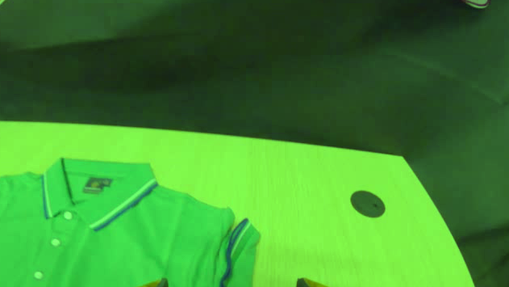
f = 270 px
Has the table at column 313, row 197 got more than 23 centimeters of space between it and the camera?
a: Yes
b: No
a
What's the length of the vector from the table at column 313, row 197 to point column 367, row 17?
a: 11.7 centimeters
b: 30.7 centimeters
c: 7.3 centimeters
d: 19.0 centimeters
b
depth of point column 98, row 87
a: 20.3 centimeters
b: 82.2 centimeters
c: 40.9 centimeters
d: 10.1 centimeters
c
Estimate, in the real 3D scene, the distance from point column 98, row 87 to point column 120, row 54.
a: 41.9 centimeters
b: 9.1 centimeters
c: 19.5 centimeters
b
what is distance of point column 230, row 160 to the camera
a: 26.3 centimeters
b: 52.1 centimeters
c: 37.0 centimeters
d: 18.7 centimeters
c
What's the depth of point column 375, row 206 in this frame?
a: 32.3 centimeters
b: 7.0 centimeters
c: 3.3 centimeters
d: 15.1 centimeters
a
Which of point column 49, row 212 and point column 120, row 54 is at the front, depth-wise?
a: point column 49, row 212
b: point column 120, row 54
a
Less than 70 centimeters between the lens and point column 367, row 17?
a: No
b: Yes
b
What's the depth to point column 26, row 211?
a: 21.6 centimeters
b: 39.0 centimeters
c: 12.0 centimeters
a
